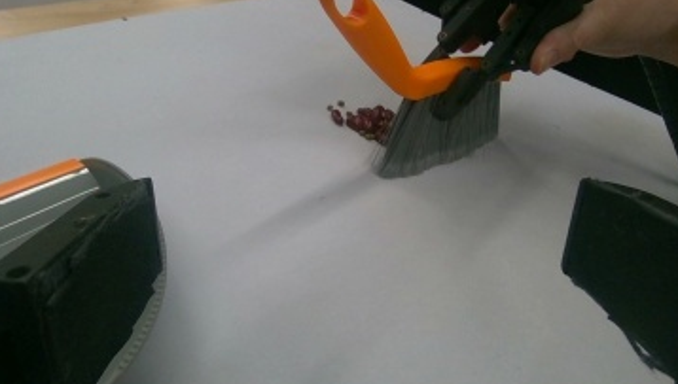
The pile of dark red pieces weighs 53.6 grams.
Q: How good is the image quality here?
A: It is a bit soft and grainy, with dull, muted lighting.
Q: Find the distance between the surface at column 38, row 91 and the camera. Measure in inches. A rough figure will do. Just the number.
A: 11
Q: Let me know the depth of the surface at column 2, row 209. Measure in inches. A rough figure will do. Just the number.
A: 8
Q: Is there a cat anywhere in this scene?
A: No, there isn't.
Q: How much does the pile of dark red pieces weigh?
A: 53.6 grams
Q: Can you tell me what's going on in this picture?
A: A brush with an orange handle is held over a pale surface, next to a small pile of dark red, bean-like pieces. A hand is visible at the upper right near the dark gripper holding the brush. Two dark jaws frame the view, and a grey object with an orange edge sits at the left.
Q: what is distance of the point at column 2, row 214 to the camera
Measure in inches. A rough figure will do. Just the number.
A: 8
